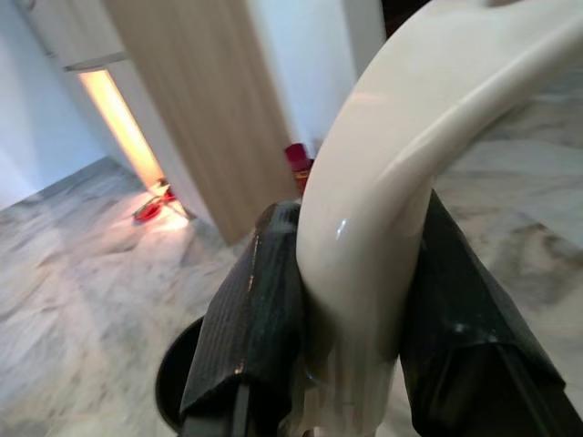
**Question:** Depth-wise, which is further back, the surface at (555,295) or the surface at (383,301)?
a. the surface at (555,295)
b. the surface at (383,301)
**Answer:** a.

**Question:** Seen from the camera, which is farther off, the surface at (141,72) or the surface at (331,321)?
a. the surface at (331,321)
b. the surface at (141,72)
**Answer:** b.

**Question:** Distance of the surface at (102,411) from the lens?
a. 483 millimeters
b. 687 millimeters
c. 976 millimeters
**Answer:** c.

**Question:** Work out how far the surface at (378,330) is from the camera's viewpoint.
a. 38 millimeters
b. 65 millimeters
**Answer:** b.

